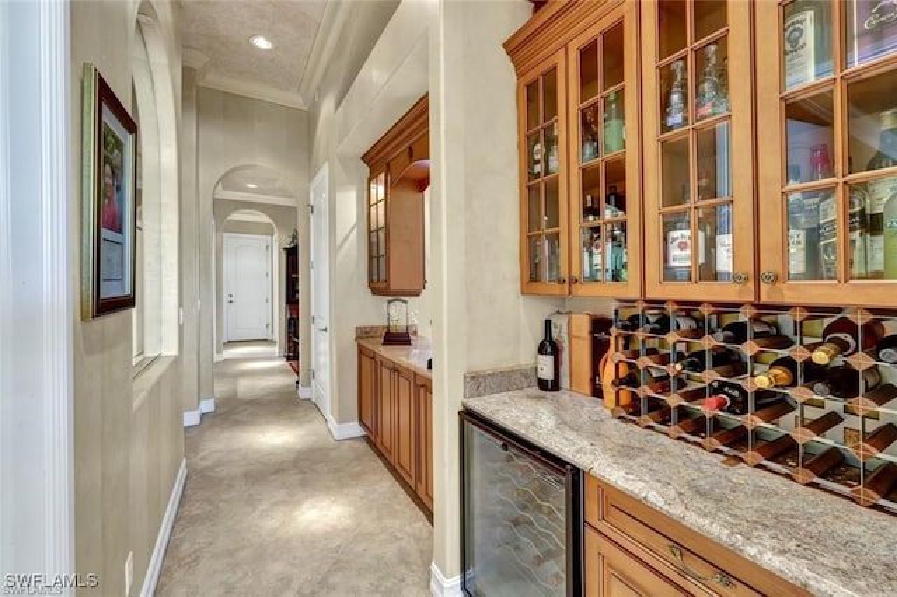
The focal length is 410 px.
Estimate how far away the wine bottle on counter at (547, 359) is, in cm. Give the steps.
Edges: (548, 318), (547, 391)
Real size ≈ 32.6 cm
Size in pixels = √((548 - 547)² + (391 - 318)²) = 73 px
Depth = focal length × real size / size in pixels = 410 × 32.6 / 73 = 183.1 cm
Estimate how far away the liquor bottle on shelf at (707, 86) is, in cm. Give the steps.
Edges: (712, 43), (708, 117)
Real size ≈ 21.0 cm
Size in pixels = √((712 - 708)² + (117 - 43)²) = 74 px
Depth = focal length × real size / size in pixels = 410 × 21.0 / 74 = 116.4 cm
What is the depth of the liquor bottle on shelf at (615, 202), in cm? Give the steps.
Edges: (615, 186), (614, 217)
Real size ≈ 11.2 cm
Size in pixels = √((615 - 614)² + (217 - 186)²) = 31 px
Depth = focal length × real size / size in pixels = 410 × 11.2 / 31 = 148.1 cm
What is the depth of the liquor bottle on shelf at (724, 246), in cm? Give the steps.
Edges: (723, 205), (723, 280)
Real size ≈ 20.6 cm
Size in pixels = 280 - 205 = 75 px
Depth = focal length × real size / size in pixels = 410 × 20.6 / 75 = 112.6 cm
